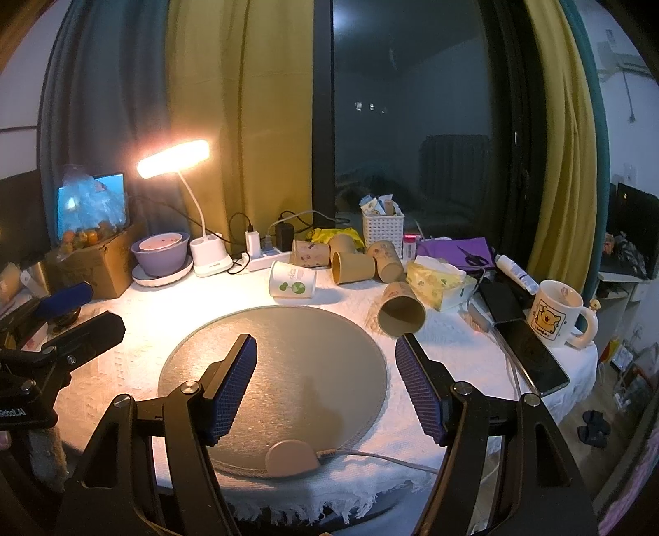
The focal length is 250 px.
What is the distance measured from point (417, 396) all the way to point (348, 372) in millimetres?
245

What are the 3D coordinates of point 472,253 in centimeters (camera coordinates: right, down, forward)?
(37.2, -3.9, 57.2)

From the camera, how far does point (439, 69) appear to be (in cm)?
67.4

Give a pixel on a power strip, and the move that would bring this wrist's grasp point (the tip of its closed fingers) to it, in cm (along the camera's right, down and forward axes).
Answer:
(263, 257), offset (-15.9, -6.6, 49.9)

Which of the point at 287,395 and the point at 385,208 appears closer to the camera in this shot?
the point at 287,395

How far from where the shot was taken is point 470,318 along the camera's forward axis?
391mm

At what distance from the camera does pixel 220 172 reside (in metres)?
0.56

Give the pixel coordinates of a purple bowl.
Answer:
[161, 251]

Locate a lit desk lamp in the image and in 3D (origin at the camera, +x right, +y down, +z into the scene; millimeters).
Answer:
(173, 158), at (-305, -219, 404)

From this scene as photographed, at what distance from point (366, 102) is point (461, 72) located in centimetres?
53.6

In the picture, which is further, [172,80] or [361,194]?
[361,194]

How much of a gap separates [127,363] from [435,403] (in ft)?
1.42

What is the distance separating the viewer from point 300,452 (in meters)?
0.20

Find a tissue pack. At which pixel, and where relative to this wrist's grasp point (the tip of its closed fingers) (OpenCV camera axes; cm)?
(438, 283), offset (20.1, -1.2, 29.7)

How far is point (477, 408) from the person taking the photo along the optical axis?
6.0 cm

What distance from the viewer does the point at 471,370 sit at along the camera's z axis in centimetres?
29.5

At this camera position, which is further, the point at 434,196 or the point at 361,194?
the point at 434,196

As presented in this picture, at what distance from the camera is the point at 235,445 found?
20.9cm

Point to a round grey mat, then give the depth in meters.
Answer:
[280,346], 0.364 meters

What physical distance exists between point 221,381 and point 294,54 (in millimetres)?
654

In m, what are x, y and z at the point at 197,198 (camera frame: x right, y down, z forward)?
(-0.331, -0.179, 0.571)

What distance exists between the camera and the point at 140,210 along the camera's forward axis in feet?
1.94

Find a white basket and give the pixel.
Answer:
[382, 229]
